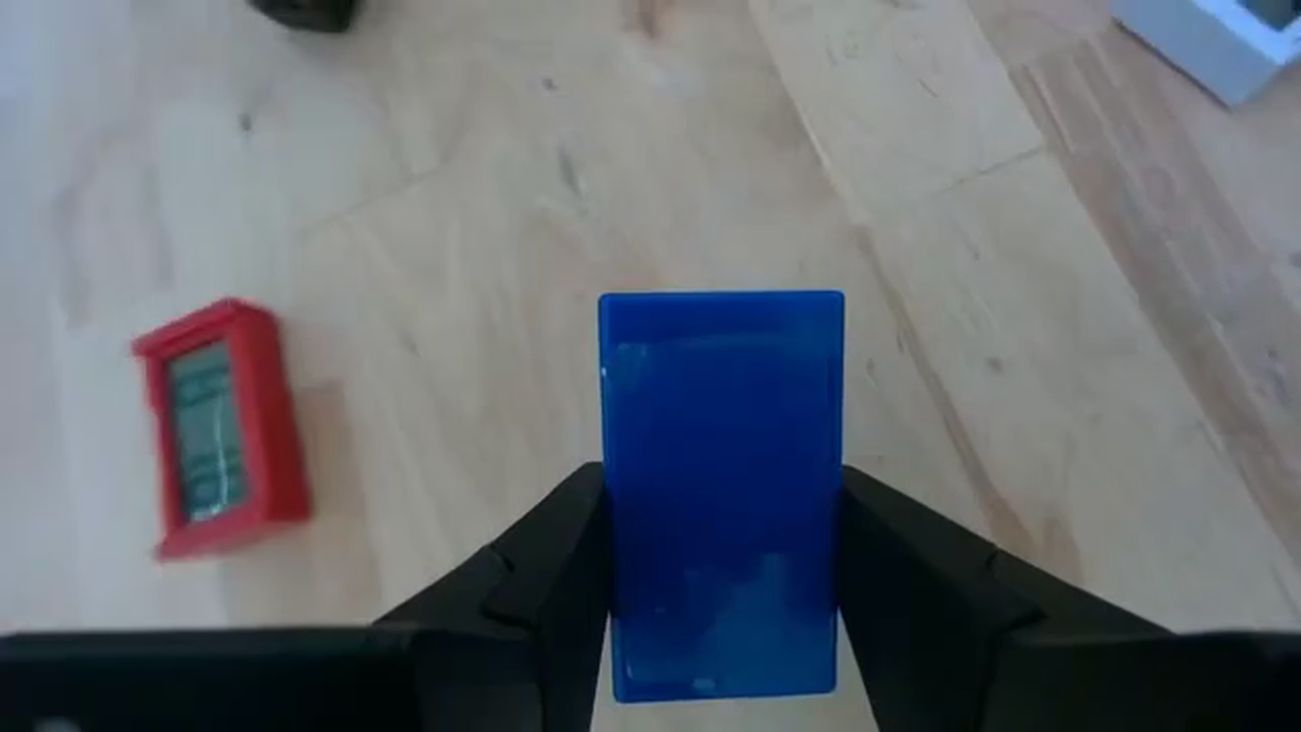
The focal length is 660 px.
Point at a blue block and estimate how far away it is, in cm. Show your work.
Pixel: (720, 358)
Opposite edges: (610, 498), (836, 494)
Apparent size = √((836 − 610)² + (498 − 494)²) = 226 px
Real size ≈ 3.1 cm
Distance = focal length × real size / apparent size = 660 × 3.1 / 226 = 9.1 cm
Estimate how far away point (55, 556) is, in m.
0.184
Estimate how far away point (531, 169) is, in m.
0.172
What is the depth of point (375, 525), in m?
0.164
